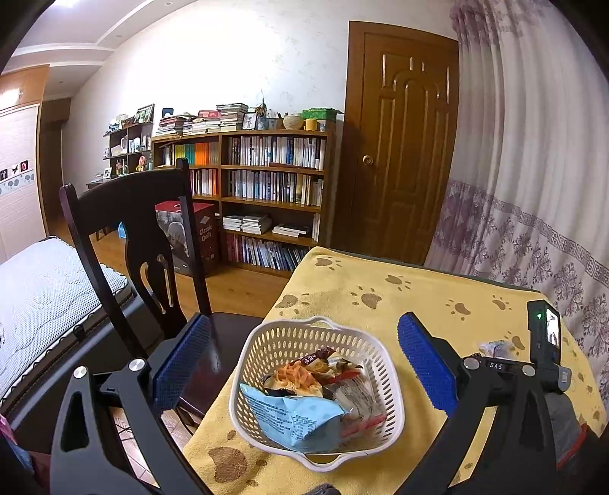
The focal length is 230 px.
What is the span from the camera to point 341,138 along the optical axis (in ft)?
5.100

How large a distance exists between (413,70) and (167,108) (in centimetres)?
215.6

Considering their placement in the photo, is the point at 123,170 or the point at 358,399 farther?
the point at 123,170

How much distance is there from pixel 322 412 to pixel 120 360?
1186 mm

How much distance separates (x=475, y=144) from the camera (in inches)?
39.78

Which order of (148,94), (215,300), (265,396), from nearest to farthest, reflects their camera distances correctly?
1. (265,396)
2. (215,300)
3. (148,94)

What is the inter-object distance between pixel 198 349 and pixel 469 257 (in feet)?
5.113

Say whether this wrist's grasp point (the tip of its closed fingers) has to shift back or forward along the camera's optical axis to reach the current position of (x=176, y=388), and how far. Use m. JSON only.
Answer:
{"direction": "back", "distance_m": 0.061}

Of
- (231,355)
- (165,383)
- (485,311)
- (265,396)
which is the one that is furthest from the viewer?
(231,355)

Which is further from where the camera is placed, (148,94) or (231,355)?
(148,94)

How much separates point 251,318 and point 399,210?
4.506ft

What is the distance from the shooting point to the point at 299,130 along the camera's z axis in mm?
1397

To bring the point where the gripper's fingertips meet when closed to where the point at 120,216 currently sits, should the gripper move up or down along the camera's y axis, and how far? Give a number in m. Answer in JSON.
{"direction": "up", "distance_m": 0.111}

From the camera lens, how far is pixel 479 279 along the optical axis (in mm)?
526

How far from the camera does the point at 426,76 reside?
46.61 inches

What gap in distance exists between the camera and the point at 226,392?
234 mm

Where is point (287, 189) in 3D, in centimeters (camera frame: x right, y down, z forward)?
(-10.8, -42.9, 165.0)

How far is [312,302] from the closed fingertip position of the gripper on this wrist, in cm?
28.2

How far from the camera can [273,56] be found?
139.8cm

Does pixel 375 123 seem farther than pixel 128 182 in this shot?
Yes

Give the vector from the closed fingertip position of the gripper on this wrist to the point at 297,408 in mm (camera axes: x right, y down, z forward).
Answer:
(-3, 87, 20)

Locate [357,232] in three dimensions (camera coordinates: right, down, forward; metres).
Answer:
(0.437, -0.132, 1.817)

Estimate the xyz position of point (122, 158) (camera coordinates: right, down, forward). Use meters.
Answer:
(-2.136, -1.075, 2.018)

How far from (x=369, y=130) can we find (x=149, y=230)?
5.040ft

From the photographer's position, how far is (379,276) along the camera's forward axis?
0.517m

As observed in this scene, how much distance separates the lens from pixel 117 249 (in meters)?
1.997

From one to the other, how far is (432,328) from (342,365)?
25.1 centimetres
